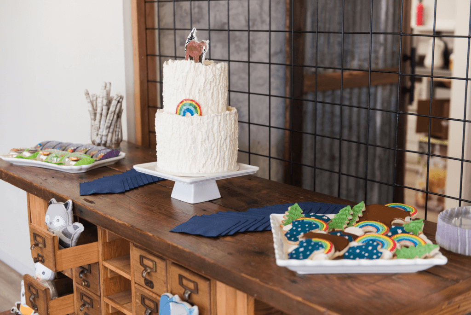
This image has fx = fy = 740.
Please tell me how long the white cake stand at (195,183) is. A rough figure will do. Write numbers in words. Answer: one foot
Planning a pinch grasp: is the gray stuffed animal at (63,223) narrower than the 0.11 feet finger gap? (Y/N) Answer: N
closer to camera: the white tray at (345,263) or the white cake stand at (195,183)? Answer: the white tray
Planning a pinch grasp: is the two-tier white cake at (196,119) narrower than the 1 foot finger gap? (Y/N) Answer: Y
